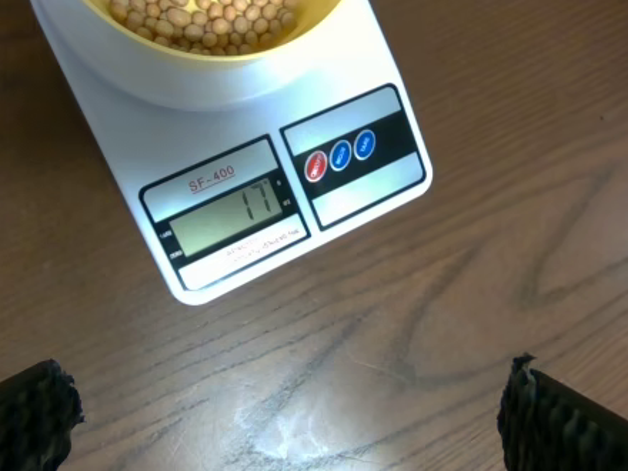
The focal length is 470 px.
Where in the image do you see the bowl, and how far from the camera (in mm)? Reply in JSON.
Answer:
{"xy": [190, 57], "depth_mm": 151}

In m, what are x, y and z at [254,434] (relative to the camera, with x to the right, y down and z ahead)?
(-0.031, 0.104, 0.241)

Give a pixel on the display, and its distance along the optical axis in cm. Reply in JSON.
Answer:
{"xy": [234, 217], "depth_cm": 22.1}

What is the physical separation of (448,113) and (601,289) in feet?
0.50

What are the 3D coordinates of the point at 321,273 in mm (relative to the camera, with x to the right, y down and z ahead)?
(4, 20, 252)

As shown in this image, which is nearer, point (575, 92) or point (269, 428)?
point (269, 428)

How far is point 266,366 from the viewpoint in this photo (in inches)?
9.57

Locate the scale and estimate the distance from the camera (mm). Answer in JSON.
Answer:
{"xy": [261, 189], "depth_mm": 224}

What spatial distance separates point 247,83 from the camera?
7.99 inches

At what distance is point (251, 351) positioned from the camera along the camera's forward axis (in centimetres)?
24.1

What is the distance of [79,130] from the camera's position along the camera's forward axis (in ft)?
0.71

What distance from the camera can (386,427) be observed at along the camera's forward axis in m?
0.26

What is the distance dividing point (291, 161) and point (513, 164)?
14.6 cm

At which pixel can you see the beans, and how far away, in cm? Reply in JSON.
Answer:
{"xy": [204, 4], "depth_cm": 18.9}

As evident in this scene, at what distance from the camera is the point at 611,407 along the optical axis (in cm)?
30.8

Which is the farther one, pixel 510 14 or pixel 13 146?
pixel 510 14

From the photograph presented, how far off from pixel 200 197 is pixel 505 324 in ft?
0.64

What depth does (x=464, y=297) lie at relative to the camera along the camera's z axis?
0.910ft

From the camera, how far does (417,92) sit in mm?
269

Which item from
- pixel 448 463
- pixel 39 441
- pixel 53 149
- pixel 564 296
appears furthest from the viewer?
pixel 564 296

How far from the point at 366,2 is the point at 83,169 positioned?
0.16 m
